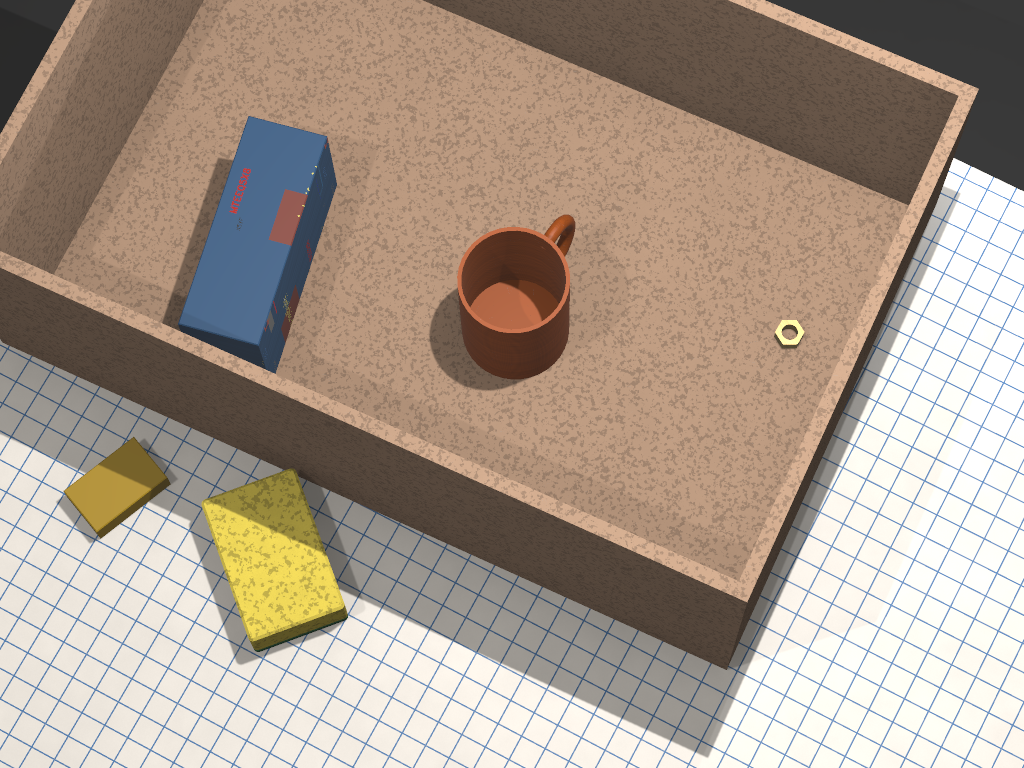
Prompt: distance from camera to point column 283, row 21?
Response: 2.14 meters

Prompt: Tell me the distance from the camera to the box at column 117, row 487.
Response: 2.01 meters

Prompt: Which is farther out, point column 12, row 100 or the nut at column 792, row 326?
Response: Point column 12, row 100

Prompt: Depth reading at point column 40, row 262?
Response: 2.04 meters

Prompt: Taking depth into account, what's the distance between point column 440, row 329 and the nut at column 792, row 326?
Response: 0.27 meters

